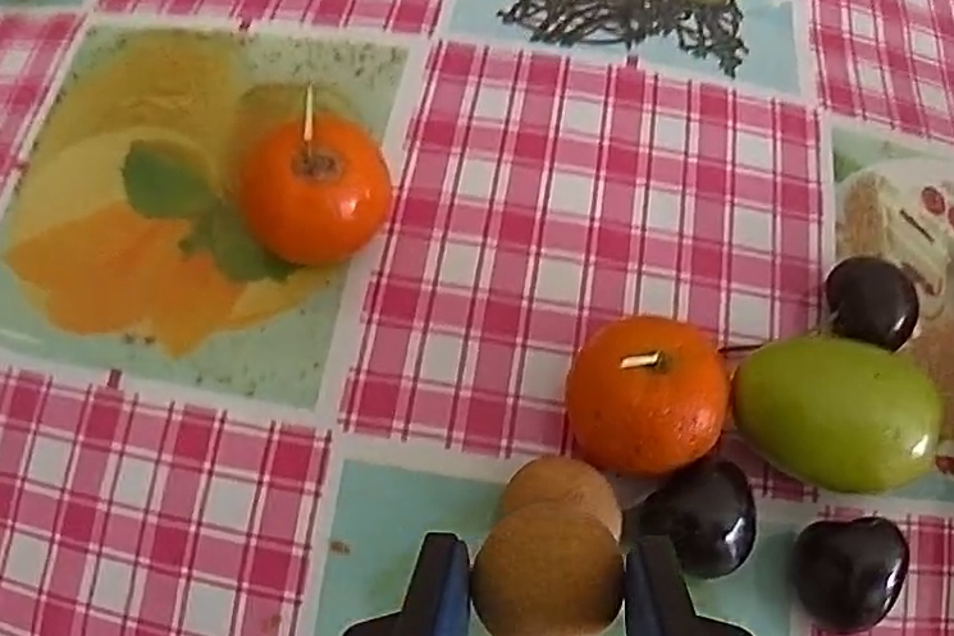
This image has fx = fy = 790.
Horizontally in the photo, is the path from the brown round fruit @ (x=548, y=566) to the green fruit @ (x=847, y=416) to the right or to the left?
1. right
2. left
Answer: 1.
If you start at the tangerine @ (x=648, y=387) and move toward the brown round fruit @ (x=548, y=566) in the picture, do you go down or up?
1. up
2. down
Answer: 2.
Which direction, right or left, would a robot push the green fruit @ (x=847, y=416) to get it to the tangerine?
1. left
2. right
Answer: 1.
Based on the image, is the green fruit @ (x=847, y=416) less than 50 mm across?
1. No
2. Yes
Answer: 2.
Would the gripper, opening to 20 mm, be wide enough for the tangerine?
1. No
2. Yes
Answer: 1.
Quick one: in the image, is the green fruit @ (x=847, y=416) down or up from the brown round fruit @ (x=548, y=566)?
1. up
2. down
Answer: 1.
